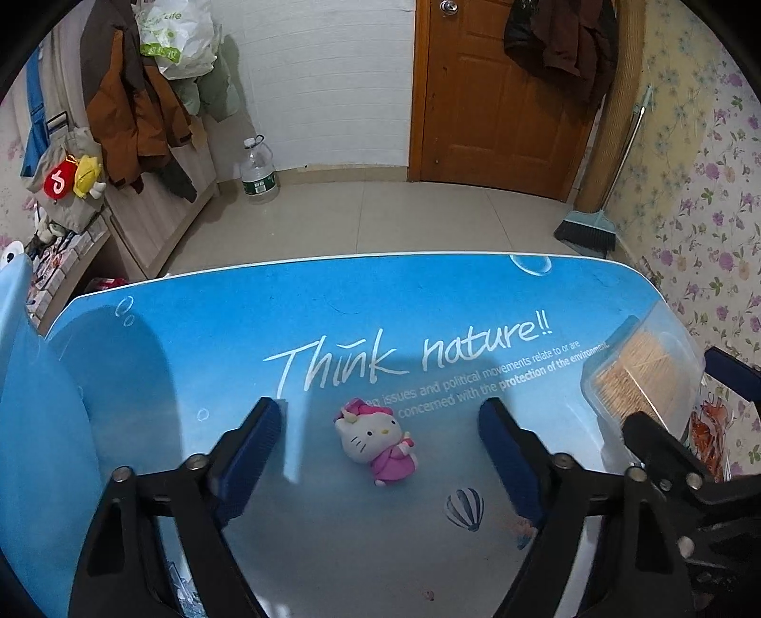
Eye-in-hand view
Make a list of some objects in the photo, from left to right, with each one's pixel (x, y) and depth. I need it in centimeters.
1. clear plastic water bottle: [259, 179]; 115.2 cm
2. Hello Kitty figurine: [370, 434]; 9.8 cm
3. brown wooden door: [488, 122]; 103.5 cm
4. broom: [594, 232]; 98.1 cm

